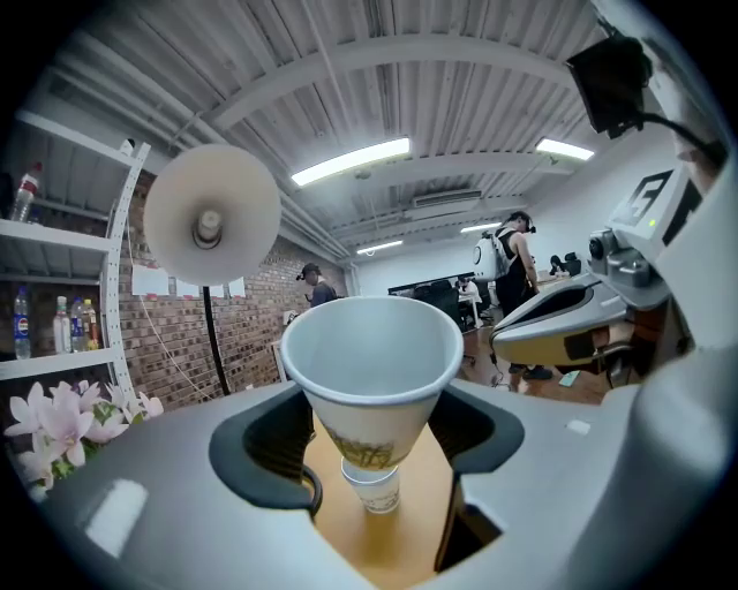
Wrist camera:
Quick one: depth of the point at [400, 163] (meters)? 2.11 metres
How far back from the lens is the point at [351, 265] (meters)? 5.03 metres
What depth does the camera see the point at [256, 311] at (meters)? 1.82 metres
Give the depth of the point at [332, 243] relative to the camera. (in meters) 3.90 metres
